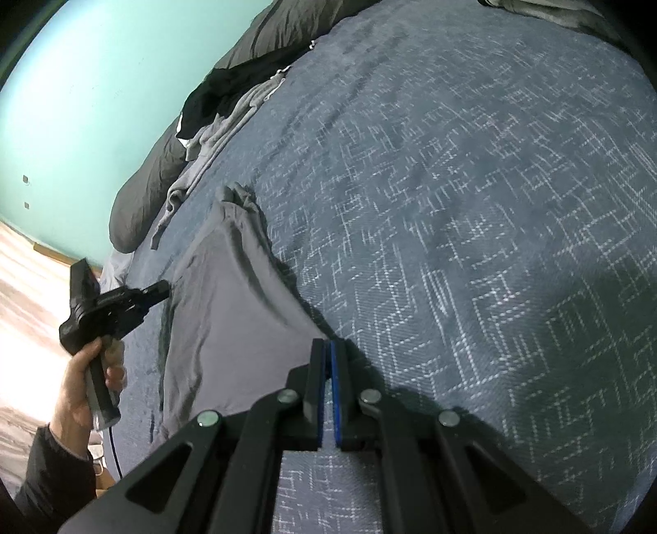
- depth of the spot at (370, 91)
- Approximately 19.5 centimetres.
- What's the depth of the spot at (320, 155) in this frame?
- Approximately 20.8 centimetres.
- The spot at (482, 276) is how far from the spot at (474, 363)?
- Approximately 3.4 centimetres.
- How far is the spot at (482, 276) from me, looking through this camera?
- Approximately 8.5 centimetres.
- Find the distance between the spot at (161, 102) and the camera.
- Approximately 75.3 centimetres.
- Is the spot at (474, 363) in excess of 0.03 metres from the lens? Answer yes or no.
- Yes.
